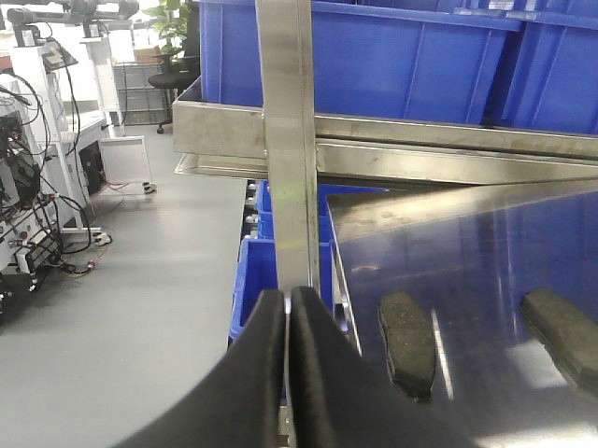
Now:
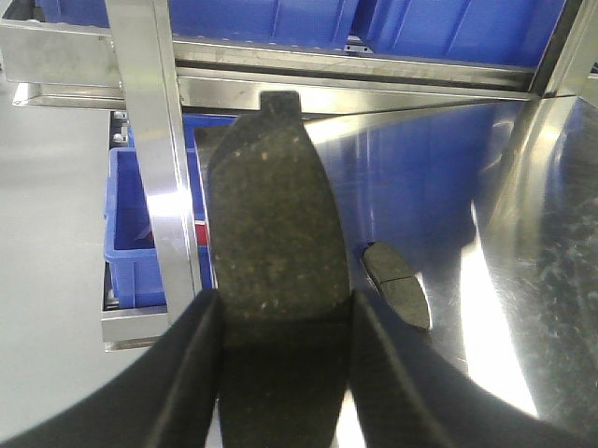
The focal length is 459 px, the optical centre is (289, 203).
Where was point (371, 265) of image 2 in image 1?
[534, 310]
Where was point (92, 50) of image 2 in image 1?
[244, 124]
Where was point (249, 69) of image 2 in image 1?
[383, 141]
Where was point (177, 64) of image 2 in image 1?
[317, 136]
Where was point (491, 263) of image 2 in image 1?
out of view
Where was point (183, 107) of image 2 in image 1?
[319, 175]
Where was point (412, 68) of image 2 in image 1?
[556, 141]
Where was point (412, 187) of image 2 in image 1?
[572, 245]
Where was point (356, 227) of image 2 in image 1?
[509, 277]
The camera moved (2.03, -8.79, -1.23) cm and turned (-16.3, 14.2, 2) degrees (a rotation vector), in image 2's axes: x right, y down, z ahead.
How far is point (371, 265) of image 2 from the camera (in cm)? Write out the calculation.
Same point in image 1: (534, 310)
Lens distortion: small
Without the rotation = (534, 310) rotated by (16.3, -14.2, -2) degrees = (400, 168)
Disparity in y = 168 - 265 = -97 px
Pixels from centre = 168 - 203 = -35 px
Depth = (focal length * move down - pixels from centre * move ahead) / disparity = (459 * (-8.79) - (-35) * (-1.23)) / (-97) = (-4034.61 - 43.05) / (-97) = -4077.66 / (-97) = 42.0 cm
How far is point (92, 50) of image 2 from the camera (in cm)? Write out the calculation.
Same point in image 1: (244, 124)
Lens distortion: small
Without the rotation = (244, 124) rotated by (16.3, -14.2, -2) degrees = (106, -28)
Disparity in y = -28 - 50 = -78 px
Pixels from centre = -28 - 203 = -231 px
Depth = (focal length * move down - pixels from centre * move ahead) / disparity = (459 * (-8.79) - (-231) * (-1.23)) / (-78) = (-4034.61 - 284.13) / (-78) = -4318.74 / (-78) = 55.4 cm
